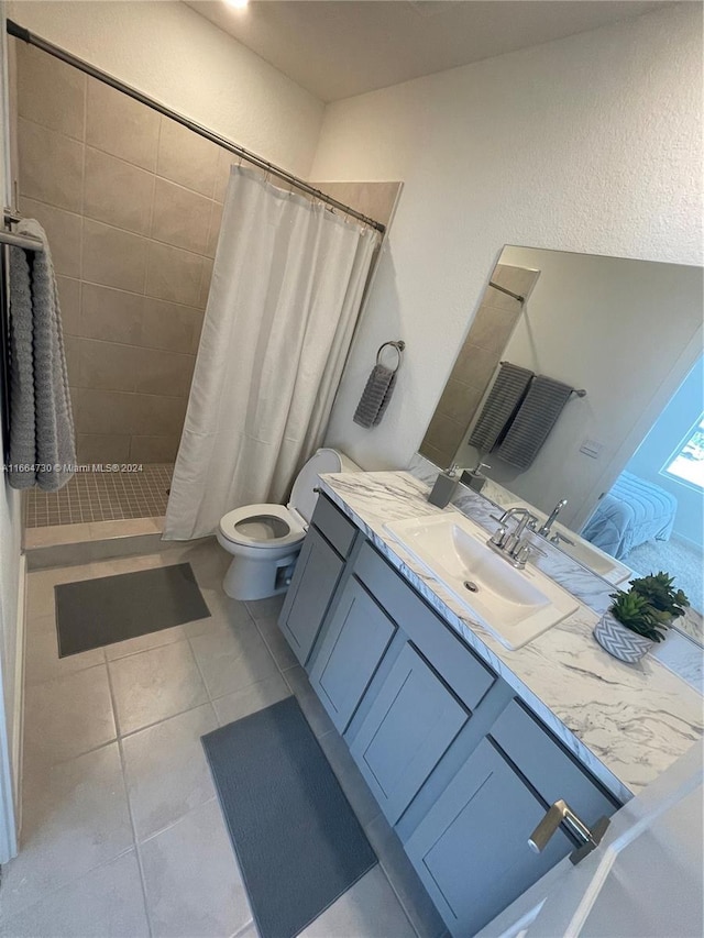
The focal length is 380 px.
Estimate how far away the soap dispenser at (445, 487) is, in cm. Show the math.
Opposite edges: (455, 464), (436, 507)
Physical size ~ 18.9 cm
Size in the image = sqrt((455 - 436)**2 + (507 - 464)**2) = 47 px
Depth = focal length * physical size / size in the image = 380 * 18.9 / 47 = 152.8 cm
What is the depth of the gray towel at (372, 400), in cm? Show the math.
Opposite edges: (387, 366), (363, 427)
Physical size ~ 32.1 cm
Size in the image = sqrt((387 - 363)**2 + (427 - 366)**2) = 66 px
Depth = focal length * physical size / size in the image = 380 * 32.1 / 66 = 184.8 cm
